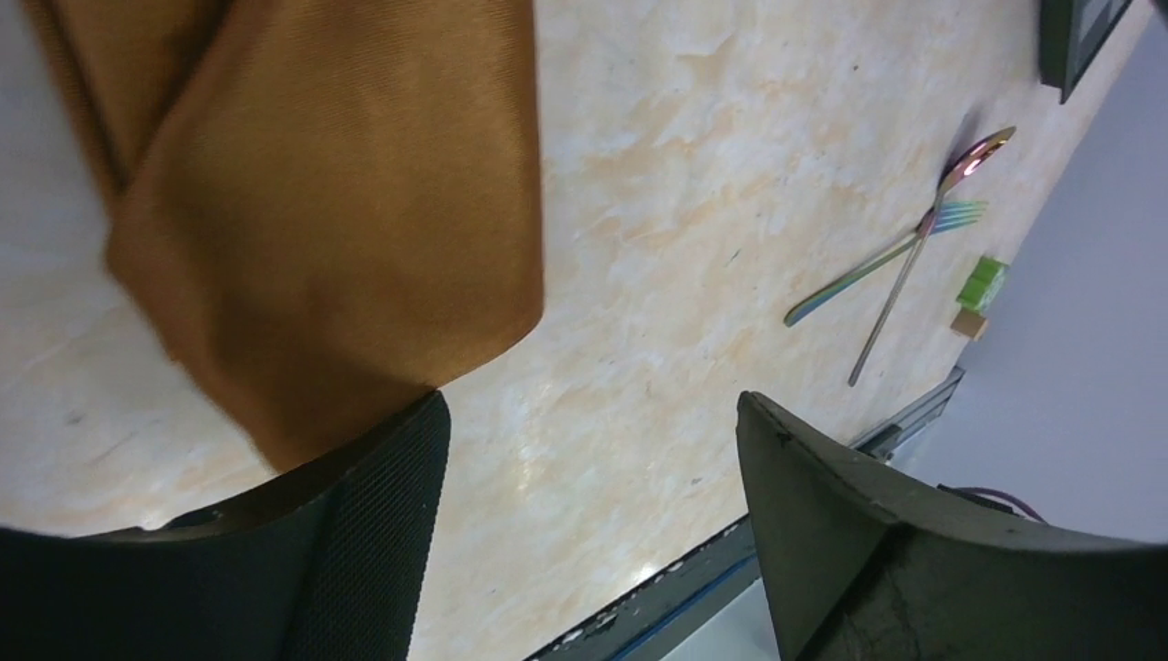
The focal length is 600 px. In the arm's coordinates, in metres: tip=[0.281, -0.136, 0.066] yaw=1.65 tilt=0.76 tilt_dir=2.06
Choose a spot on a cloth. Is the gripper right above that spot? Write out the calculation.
Cloth: pixel (310, 130)
Where the gripper would land: (478, 320)
Error right in the picture ≈ -0.042 m
Error up in the picture ≈ 0.070 m
Picture right, in the arm's axes = (cos(yaw), sin(yaw)) = (cos(1.65), sin(1.65)) = (-0.079, 0.997)
Picture up, in the arm's axes = (-sin(yaw), cos(yaw)) = (-0.997, -0.079)
Move = error right × picture right + error up × picture up = -0.042 × (-0.079, 0.997) + 0.070 × (-0.997, -0.079) = (-0.066, -0.047) m
New position = tip + move = (0.281, -0.136) + (-0.066, -0.047) = (0.215, -0.183) m
Distance to move = √((-0.066)² + (-0.047)²) = 0.081 m
Lined up (within 0.02 m)? 0.081 ≥ 0.02, so no
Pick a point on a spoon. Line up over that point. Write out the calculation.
Spoon: pixel (967, 164)
Where the gripper would land: (478, 320)
Error right in the picture ≈ 0.359 m
Error up in the picture ≈ -0.023 m, after correcting for the viewing angle (in raw pixels, the point is above the landing spot)
Picture right, in the arm's axes = (cos(yaw), sin(yaw)) = (cos(1.65), sin(1.65)) = (-0.079, 0.997)
Picture up, in the arm's axes = (-sin(yaw), cos(yaw)) = (-0.997, -0.079)
Move = error right × picture right + error up × picture up = 0.359 × (-0.079, 0.997) + (-0.023) × (-0.997, -0.079) = (-0.005, 0.360) m
New position = tip + move = (0.281, -0.136) + (-0.005, 0.360) = (0.276, 0.224) m
Distance to move = √((-0.005)² + 0.360²) = 0.360 m
Lined up before moving (within 0.02 m)? 0.360 ≥ 0.02, so no
